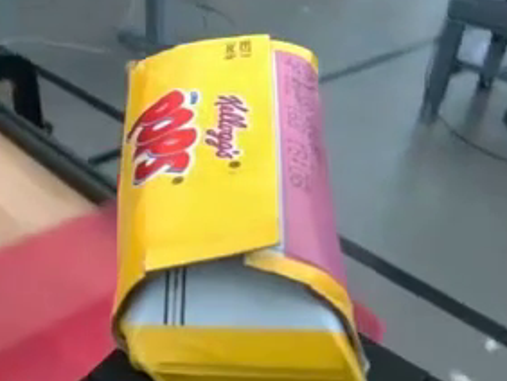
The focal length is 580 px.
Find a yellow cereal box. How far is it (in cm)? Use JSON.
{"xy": [232, 299], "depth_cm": 8.0}
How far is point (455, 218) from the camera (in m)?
1.905
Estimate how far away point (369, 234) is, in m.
1.814
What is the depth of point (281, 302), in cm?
7.9
